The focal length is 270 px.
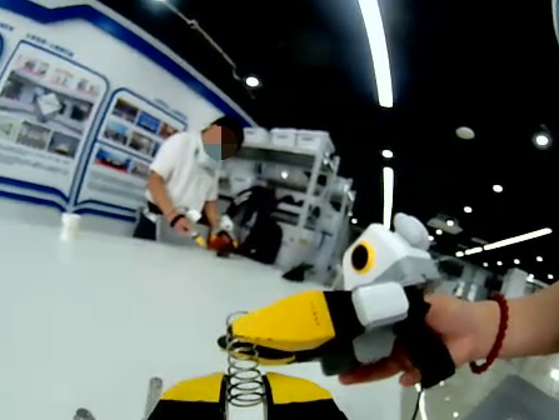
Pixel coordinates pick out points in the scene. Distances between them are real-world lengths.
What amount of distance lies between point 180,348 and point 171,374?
0.253 feet

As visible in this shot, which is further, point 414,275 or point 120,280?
point 120,280

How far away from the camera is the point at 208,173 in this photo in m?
1.587

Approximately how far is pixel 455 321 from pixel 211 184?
160.6 centimetres

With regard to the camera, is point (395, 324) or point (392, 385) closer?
point (395, 324)

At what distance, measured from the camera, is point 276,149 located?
8.298ft

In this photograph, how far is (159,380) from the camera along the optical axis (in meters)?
0.167

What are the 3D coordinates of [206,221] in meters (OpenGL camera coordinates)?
(-0.471, -0.073, -1.685)

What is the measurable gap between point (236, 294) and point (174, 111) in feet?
7.801

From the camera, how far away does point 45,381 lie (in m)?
0.137

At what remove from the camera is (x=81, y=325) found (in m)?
0.271

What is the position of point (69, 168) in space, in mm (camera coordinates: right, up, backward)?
(-1648, 412, -1626)

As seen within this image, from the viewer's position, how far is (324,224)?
3.586 meters

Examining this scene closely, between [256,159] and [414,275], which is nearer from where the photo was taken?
[414,275]

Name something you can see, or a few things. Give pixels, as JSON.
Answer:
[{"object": "plain pin", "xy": [154, 394]}, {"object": "small steel spring", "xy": [243, 373]}]

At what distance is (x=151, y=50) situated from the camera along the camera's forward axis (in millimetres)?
2028

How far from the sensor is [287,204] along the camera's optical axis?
2402 millimetres

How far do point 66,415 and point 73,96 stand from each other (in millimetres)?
2266
